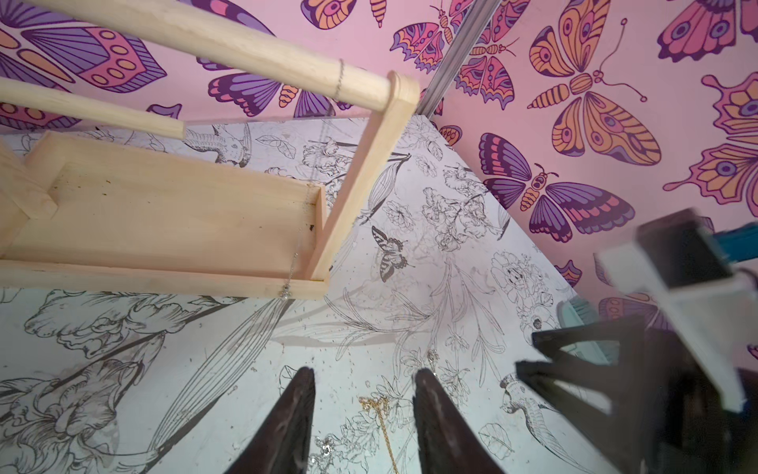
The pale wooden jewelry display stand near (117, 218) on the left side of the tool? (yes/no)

Yes.

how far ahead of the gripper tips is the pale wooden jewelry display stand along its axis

8.0 inches.

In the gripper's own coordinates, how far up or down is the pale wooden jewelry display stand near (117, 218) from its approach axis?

1.2 inches down.

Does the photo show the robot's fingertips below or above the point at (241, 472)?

Above.

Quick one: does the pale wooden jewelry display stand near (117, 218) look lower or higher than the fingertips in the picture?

Higher.

